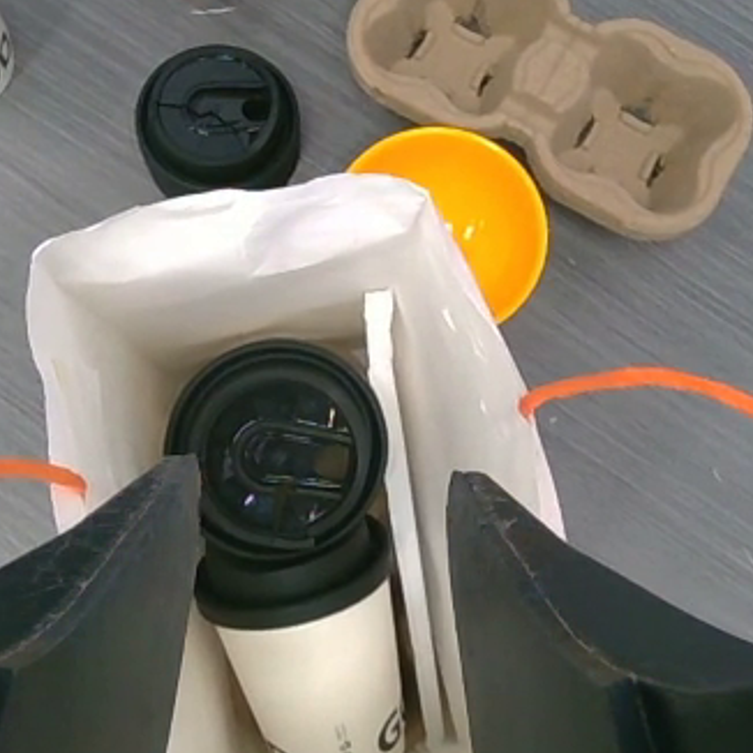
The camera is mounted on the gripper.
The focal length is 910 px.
Suppose a tracker confused the two and placed the black lid seen at (218,109) at the brown pulp cup carrier seen at (634,121)'s location. In the image, is its error toward the left or right? -> right
To get the black lid seen at (218,109) sliding toward the brown pulp cup carrier seen at (634,121), which side of it do I hit, right or left, camera view? -> left
